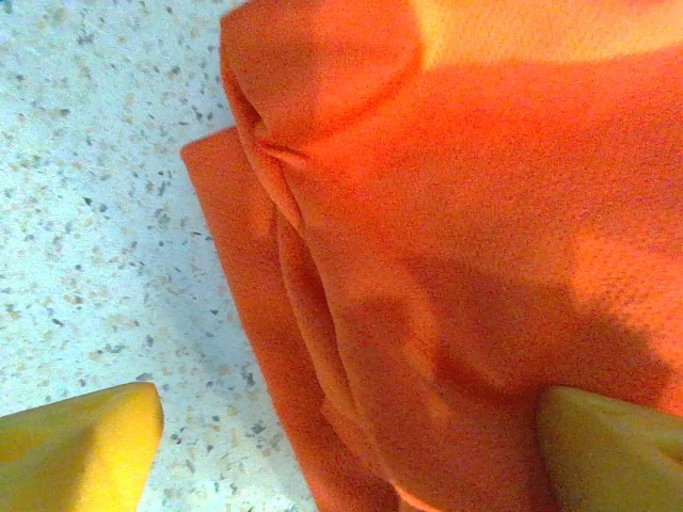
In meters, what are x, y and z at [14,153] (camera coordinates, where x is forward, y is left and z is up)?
(0.140, 0.112, 0.035)

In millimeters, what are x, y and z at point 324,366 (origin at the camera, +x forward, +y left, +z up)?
(104, 4, -28)

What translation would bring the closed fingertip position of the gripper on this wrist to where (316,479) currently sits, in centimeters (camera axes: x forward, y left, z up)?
(1.3, 0.8, -2.4)

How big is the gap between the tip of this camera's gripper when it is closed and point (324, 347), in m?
0.017

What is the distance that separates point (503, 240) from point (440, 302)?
1.9 centimetres

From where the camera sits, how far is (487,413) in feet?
0.303

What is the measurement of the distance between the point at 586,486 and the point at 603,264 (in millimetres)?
43

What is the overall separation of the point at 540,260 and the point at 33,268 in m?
0.150

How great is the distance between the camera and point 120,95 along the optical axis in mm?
135

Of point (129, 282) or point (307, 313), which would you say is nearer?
point (307, 313)

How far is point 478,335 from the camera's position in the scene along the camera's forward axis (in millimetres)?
92

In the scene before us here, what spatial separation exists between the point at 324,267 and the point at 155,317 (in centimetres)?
5.9

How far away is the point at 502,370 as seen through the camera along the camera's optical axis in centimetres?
9.1

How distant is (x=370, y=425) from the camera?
9.5cm

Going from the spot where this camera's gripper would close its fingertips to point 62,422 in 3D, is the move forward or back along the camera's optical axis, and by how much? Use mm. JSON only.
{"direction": "back", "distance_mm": 21}

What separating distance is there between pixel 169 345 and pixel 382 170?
8.0 cm

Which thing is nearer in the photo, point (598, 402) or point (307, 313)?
point (598, 402)

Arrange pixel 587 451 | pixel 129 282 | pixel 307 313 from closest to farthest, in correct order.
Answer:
pixel 587 451 < pixel 307 313 < pixel 129 282

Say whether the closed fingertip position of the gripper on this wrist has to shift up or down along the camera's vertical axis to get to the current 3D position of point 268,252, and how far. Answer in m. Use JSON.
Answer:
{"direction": "up", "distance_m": 0.035}

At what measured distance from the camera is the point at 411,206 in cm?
9.8

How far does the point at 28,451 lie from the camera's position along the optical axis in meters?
0.068

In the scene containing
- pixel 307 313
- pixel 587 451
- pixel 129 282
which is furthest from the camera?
pixel 129 282

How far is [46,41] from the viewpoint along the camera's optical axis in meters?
0.143

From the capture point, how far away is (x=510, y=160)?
9.3 centimetres

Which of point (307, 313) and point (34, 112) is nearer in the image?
point (307, 313)

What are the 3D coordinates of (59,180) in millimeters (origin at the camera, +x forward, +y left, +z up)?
(136, 93, 25)

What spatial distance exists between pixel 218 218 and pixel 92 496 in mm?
71
